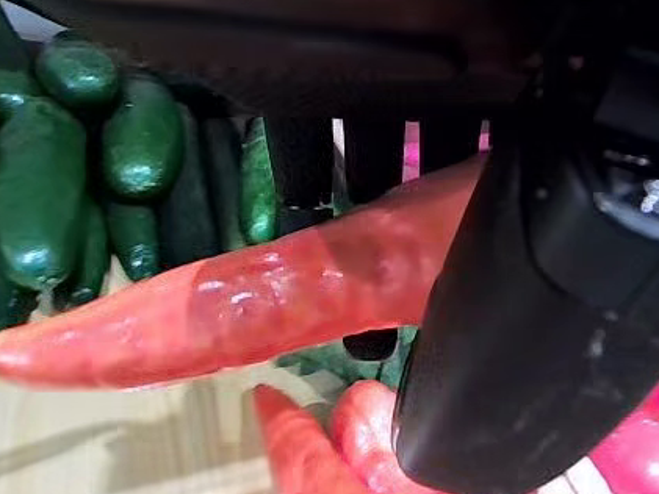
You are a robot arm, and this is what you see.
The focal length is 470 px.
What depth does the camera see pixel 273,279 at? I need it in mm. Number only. 115
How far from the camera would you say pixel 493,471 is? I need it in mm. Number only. 80
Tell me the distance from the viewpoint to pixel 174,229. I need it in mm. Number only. 357
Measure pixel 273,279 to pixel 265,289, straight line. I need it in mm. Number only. 3
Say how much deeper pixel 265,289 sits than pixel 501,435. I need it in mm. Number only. 41
